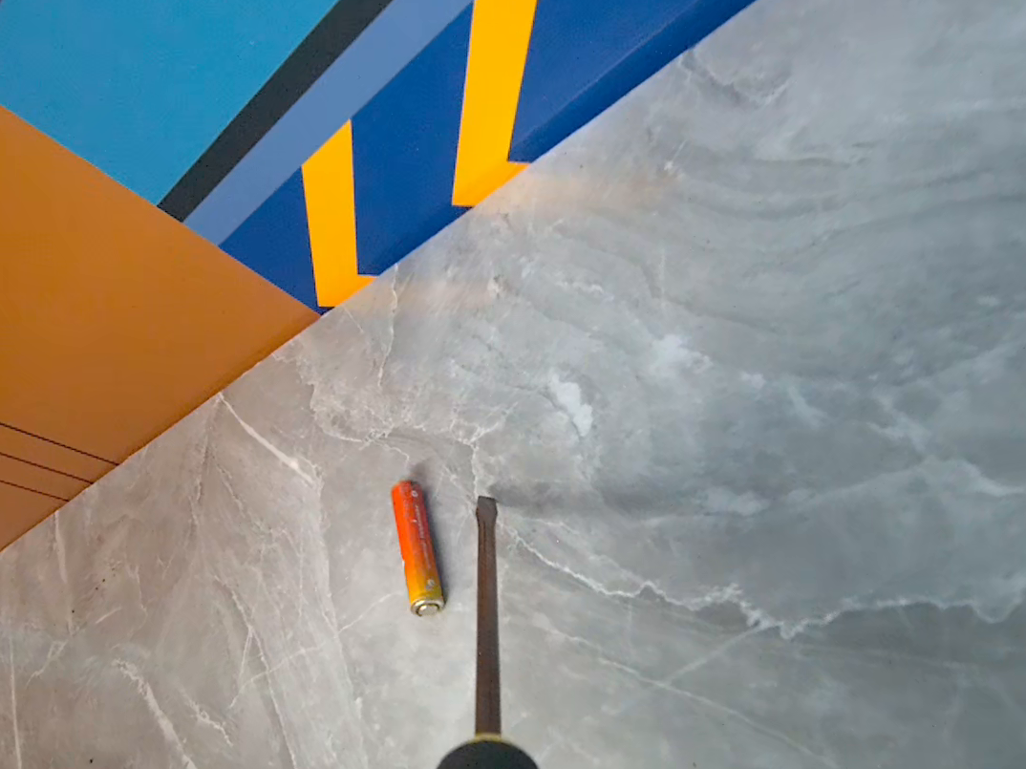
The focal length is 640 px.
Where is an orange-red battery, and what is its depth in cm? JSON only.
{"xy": [411, 505], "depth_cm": 21.1}
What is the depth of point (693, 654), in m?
0.147
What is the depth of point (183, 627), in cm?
29.8
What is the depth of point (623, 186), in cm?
20.4
